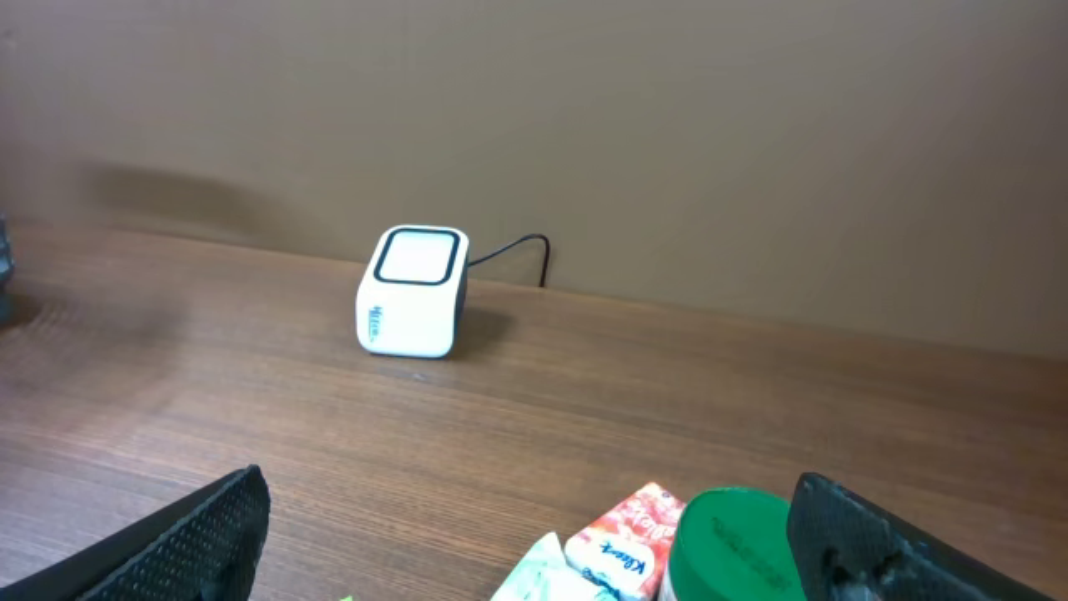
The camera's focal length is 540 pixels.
Tell me how wide the white scanner @ (x=413, y=286) is. Give it in centimetres.
Around 9.5 cm across.

What's the distance to the white scanner @ (x=413, y=286) from the camera position, in centimetres?
The white scanner @ (x=413, y=286) sits about 47.9 cm away.

